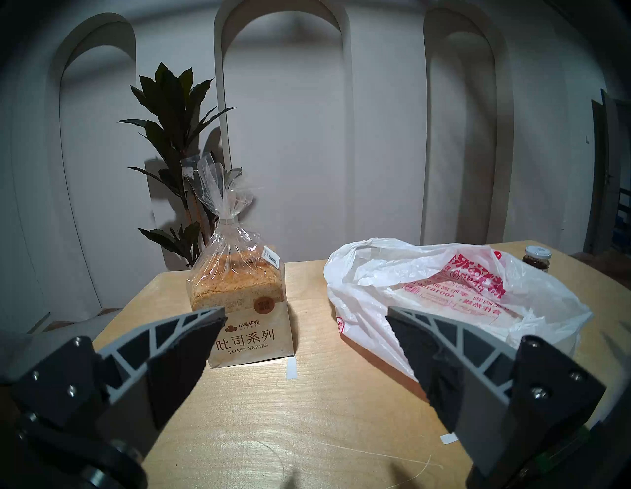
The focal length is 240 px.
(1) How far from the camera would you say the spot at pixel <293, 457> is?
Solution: 0.20 metres
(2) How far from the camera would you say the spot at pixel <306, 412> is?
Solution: 0.25 metres
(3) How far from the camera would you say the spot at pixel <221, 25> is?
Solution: 1.25 metres
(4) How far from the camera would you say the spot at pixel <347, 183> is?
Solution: 1.69 metres
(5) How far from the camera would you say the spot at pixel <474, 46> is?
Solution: 1.50 metres
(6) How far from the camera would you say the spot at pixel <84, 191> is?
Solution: 1.50 metres
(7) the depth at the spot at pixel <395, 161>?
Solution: 1.52 metres
